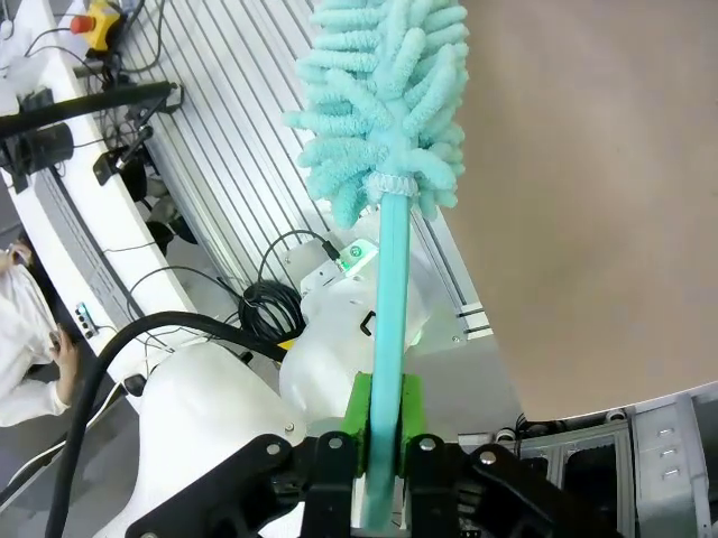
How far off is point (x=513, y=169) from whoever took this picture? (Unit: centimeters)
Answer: About 33.5 cm.
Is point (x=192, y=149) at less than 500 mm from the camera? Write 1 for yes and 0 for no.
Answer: 0
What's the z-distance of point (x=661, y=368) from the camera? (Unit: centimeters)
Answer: About 34.8 cm.
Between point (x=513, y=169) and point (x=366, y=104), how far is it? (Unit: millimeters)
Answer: About 248 mm.
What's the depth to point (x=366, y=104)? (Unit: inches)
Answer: About 5.1 in.
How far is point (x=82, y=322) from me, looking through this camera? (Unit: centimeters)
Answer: About 92.7 cm.
